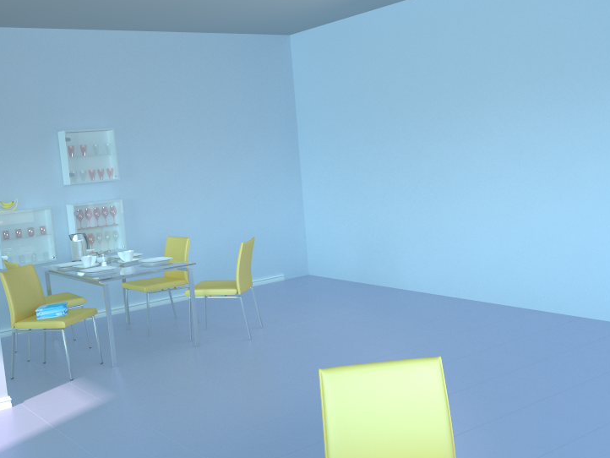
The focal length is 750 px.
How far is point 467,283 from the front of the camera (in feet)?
20.1

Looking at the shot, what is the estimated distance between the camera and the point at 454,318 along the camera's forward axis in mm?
5536

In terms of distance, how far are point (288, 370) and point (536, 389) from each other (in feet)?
4.70

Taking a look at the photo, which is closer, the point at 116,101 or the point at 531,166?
the point at 531,166

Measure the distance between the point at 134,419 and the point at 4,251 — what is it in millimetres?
2672

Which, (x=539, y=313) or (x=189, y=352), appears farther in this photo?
(x=539, y=313)

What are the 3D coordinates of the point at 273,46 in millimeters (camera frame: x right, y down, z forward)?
(-323, -1852, 7611)

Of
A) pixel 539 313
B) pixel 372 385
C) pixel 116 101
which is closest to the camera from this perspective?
pixel 372 385

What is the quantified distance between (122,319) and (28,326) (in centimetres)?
172

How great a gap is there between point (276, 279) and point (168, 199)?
4.87ft

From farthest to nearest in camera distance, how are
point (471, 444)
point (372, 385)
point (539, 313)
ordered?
point (539, 313) > point (471, 444) > point (372, 385)

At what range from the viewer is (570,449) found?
310 cm

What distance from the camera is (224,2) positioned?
5.82m

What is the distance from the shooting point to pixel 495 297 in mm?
5903

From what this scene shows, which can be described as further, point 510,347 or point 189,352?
point 189,352

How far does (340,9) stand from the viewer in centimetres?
660

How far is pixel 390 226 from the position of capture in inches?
268

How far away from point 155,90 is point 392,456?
5377 millimetres

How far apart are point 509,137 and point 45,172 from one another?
375 centimetres

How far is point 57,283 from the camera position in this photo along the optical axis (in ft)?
20.7

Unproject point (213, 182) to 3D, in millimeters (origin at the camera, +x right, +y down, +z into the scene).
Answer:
(-888, -453, 7224)

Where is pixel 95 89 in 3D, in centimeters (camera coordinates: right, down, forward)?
(-182, -121, 647)

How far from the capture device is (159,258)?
18.1 ft
